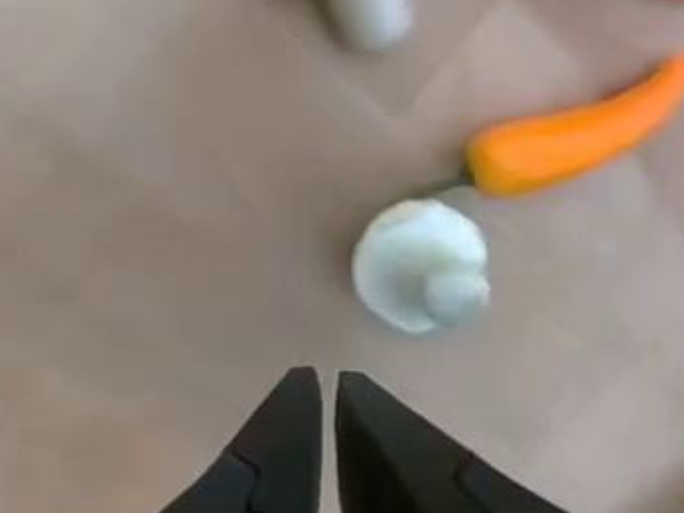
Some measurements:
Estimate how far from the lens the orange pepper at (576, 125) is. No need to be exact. 13 cm.
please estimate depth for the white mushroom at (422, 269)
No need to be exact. 13 cm.
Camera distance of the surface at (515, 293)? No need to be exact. 15 cm.
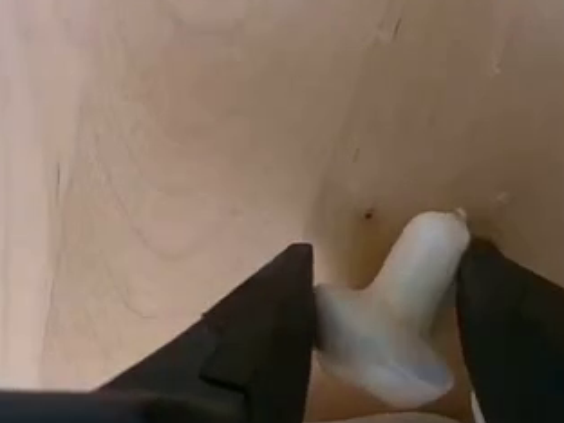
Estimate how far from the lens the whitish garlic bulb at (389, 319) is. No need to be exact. 10 cm.
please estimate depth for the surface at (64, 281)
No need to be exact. 13 cm.
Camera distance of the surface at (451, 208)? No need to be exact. 11 cm.
